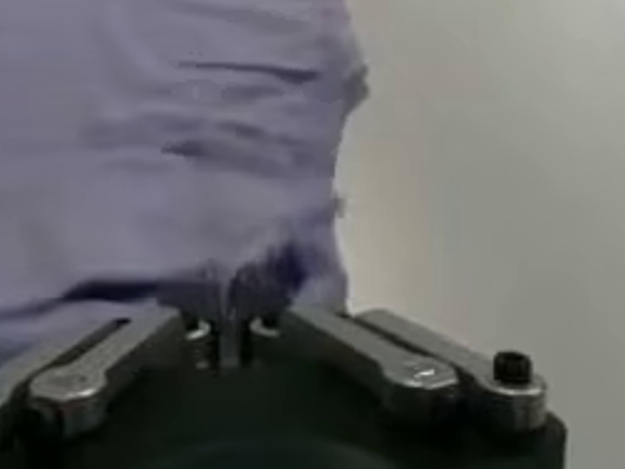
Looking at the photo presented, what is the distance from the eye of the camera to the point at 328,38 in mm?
398

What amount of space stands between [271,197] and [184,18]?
0.437 ft

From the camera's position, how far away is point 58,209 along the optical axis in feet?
1.00

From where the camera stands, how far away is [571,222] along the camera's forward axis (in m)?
0.33

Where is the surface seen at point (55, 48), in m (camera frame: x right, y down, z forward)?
(-0.125, -0.090, 0.384)

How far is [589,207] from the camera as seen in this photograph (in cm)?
33.6

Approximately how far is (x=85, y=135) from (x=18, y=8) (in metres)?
0.12

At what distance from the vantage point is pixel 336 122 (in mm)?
364

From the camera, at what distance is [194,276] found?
292mm

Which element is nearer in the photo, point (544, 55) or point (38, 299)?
point (38, 299)

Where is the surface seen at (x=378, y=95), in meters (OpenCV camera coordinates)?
(0.030, -0.065, 0.382)

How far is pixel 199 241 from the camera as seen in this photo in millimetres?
300

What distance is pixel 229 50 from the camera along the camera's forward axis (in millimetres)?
387

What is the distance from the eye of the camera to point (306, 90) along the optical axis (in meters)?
0.37

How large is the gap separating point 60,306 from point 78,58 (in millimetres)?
147

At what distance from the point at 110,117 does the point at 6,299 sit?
4.08 inches

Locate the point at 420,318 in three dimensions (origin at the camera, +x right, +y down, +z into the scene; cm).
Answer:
(3.7, 2.9, 30.0)

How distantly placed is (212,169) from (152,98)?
0.177ft

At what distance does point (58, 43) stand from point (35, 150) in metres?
0.08
